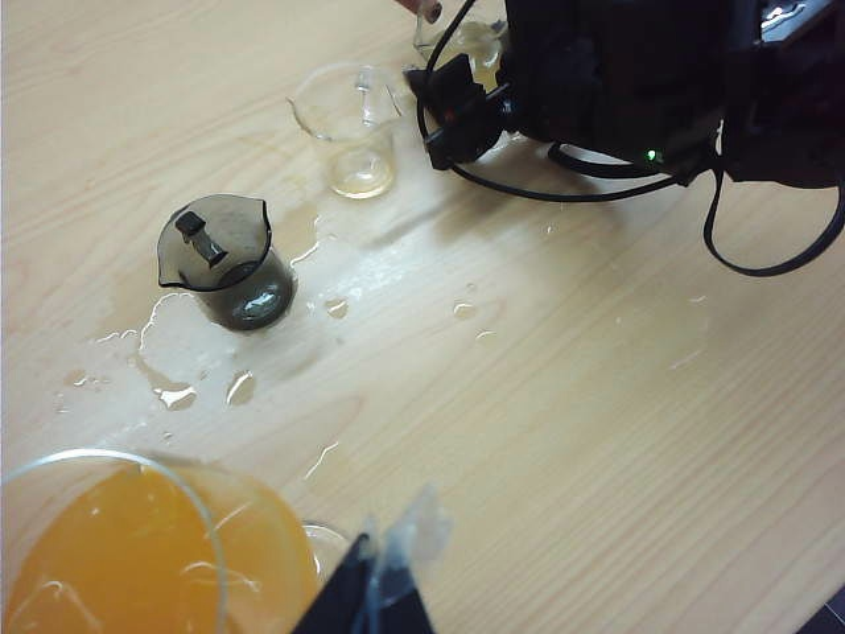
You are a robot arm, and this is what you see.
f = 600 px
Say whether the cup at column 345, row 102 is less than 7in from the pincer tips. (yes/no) no
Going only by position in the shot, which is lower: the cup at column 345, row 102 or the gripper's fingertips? the gripper's fingertips
